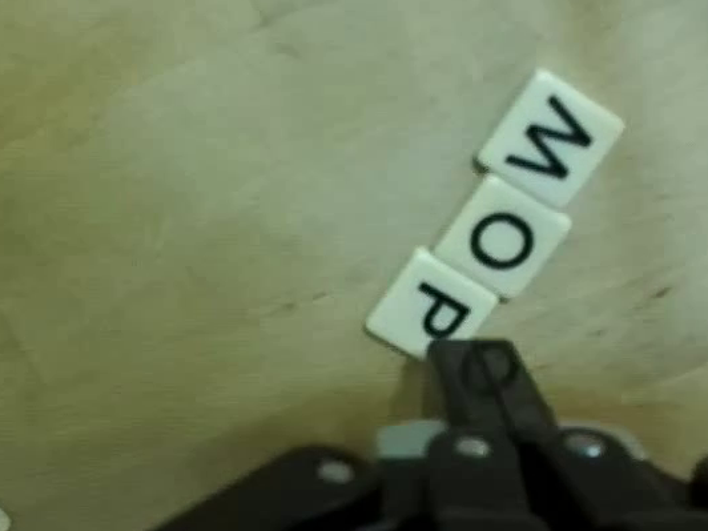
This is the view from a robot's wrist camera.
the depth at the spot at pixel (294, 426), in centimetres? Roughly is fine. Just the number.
20
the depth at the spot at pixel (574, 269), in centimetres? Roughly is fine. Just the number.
19
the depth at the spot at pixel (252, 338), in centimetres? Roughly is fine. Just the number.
19
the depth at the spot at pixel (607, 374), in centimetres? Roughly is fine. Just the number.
20
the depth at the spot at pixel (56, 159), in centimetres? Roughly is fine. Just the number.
17
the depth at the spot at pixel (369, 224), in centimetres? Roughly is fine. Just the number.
18
